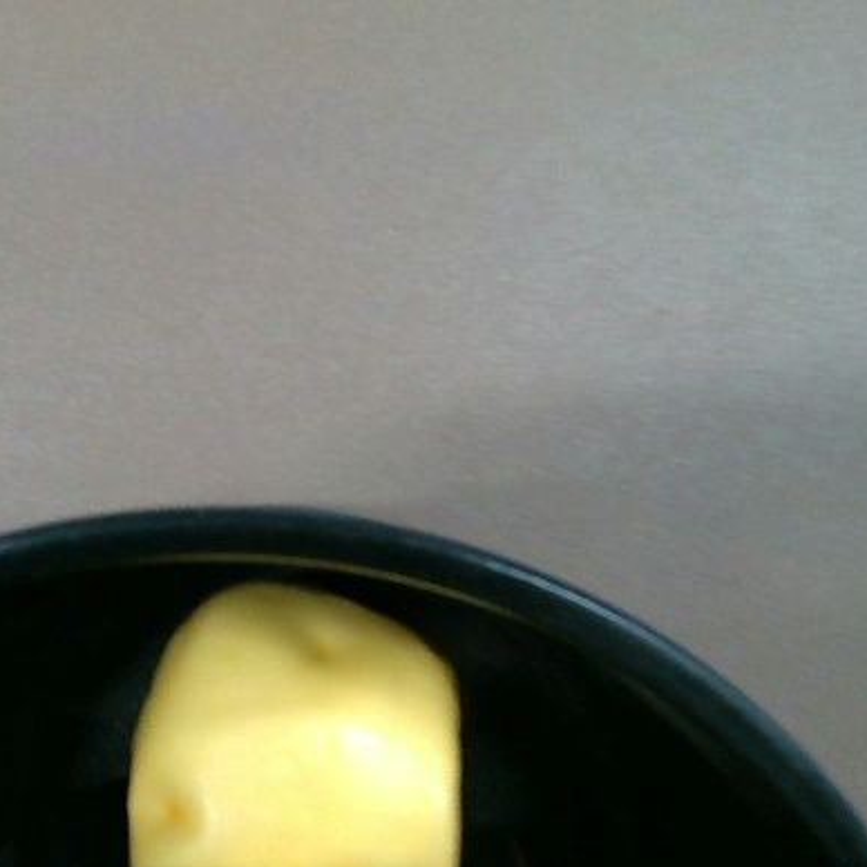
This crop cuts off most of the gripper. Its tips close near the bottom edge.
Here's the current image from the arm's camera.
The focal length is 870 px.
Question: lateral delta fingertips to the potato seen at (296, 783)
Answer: right by 0.3 inches

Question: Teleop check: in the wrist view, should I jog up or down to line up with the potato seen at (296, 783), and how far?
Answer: up by 1.2 inches

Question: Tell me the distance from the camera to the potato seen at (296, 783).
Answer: 4.8 inches

